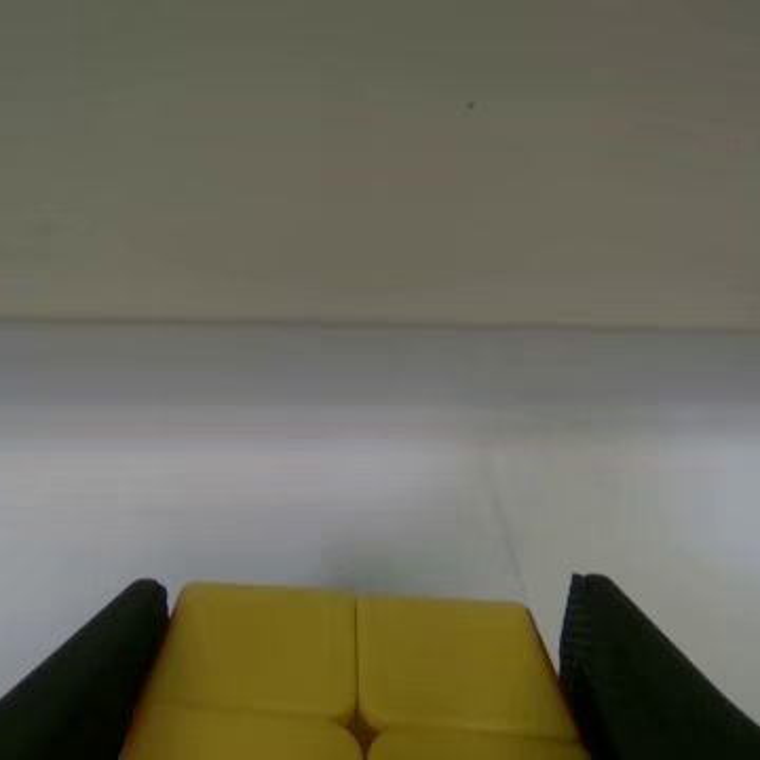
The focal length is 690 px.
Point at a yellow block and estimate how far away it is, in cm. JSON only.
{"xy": [258, 653], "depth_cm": 8.7}
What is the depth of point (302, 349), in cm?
28.9
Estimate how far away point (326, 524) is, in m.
0.232
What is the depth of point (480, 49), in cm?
22.3
